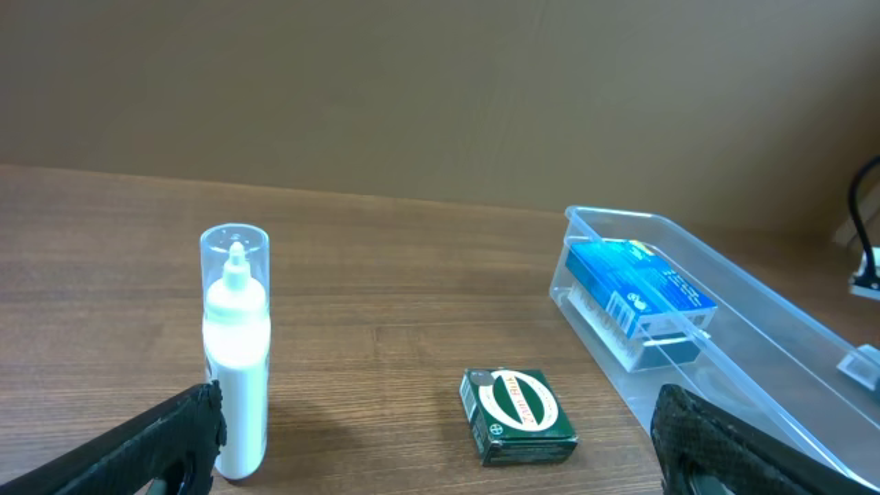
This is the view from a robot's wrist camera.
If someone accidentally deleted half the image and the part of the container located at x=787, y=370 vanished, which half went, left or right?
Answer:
Right
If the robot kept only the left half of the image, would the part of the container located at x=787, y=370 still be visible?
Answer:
No
